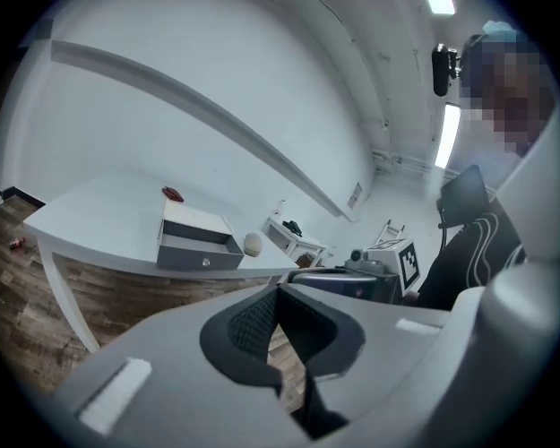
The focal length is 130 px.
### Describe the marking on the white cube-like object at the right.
It has a black and white square marker pattern on its side.

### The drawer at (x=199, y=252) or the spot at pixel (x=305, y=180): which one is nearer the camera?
drawer at (x=199, y=252)

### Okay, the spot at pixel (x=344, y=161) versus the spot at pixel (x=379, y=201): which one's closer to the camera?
spot at pixel (x=344, y=161)

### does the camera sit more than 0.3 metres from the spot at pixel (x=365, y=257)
no

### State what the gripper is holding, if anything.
The gripper isn't holding anything.

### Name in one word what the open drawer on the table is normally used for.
Storage

